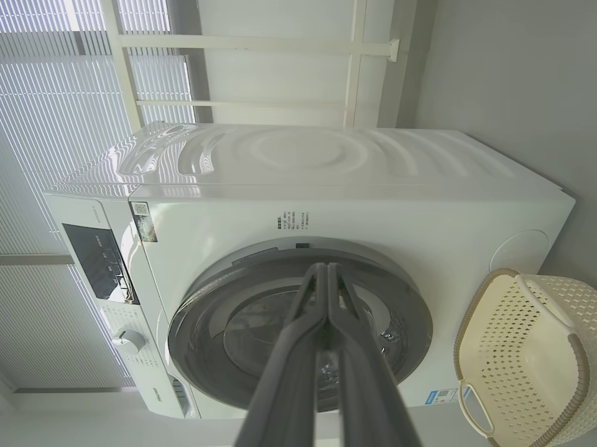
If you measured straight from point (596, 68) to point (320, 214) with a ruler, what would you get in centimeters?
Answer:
51 centimetres.
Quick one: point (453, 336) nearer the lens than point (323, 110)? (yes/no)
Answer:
Yes.
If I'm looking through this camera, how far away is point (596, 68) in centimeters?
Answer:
47 centimetres.
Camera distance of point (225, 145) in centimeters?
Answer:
66 centimetres.
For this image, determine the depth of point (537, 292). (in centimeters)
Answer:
42 centimetres.
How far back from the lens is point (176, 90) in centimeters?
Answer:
139 centimetres.
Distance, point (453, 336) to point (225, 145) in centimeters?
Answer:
63 centimetres.
